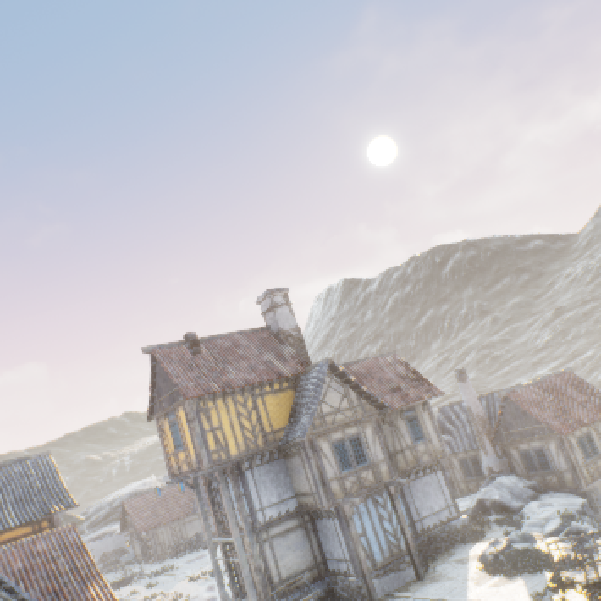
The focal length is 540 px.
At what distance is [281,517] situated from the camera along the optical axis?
24084 millimetres

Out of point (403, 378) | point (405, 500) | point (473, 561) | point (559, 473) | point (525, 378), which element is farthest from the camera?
point (525, 378)

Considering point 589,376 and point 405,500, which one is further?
point 589,376

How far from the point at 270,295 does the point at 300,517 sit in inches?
439

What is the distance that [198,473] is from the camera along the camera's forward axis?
22.9 m

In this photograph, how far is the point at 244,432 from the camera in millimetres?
23950

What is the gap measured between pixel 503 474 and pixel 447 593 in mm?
14344

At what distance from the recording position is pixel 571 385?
121ft

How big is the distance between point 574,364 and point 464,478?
4690 cm

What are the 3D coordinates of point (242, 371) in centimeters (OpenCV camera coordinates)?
(-284, 348, 2533)

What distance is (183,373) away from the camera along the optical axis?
79.1ft

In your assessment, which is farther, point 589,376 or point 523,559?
point 589,376

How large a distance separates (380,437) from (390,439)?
195cm

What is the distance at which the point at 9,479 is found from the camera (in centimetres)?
2499

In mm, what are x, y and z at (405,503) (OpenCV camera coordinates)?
(4939, 10033, 27019)

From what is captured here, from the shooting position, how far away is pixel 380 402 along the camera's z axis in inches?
1009

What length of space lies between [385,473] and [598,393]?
63.7 feet

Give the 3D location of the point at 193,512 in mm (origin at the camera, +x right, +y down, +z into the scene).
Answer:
(-10345, 20321, 50551)

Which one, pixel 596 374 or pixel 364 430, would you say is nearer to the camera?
pixel 364 430

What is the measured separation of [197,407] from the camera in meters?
23.0

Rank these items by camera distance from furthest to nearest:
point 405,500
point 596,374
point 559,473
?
point 596,374, point 559,473, point 405,500

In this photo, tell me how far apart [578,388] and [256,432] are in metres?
23.3

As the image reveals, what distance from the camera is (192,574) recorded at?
1487 inches
